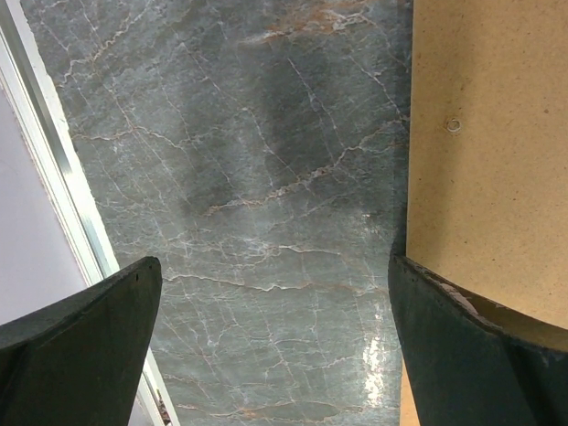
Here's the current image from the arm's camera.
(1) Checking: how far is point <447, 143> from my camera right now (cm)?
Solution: Estimated at 12.2 cm.
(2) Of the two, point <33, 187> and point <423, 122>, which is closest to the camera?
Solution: The nearer one is point <423, 122>.
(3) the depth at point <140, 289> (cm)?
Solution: It's about 12.4 cm away.
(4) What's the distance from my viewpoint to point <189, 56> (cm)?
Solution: I'd estimate 13.3 cm.
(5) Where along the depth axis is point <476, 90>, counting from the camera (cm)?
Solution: Depth: 11.3 cm.
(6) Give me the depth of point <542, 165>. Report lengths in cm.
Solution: Somewhere near 11.8 cm.
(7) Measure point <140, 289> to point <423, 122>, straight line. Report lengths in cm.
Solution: It comes to 10.2 cm.
